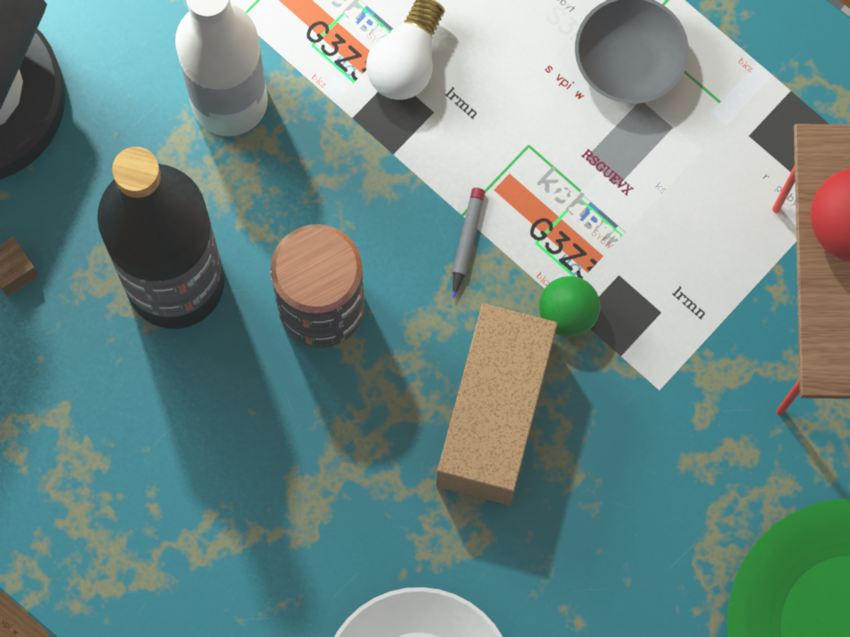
Find the distance between the cube at column 14, row 267 and the camera. Reply in plain English.
Answer:
About 6.4 feet from the camera.
dist the box at column 496, row 404 to the point at column 454, row 633? Reply in plain English.
Answer:
About 0.6 feet.
How far is the cube at column 14, row 267 away from the bottle at column 222, row 66? Reply in plain English.
Answer:
About 0.8 feet apart.
What is the distance between the camera and the point at column 642, row 251? Reply in plain English.
Answer:
It's 6.5 feet away.
How far from the camera would you say the point at column 219, row 81 is? Reply in plain English.
Answer:
6.1 feet, roughly.
Please tell me the depth of the bottle at column 222, row 66 as seen from the camera. Reply in plain English.
Answer:
6.1 feet or so.
Guess how far the box at column 496, row 404 is from the lens. Reply in plain English.
Answer:
It's 6.2 feet away.
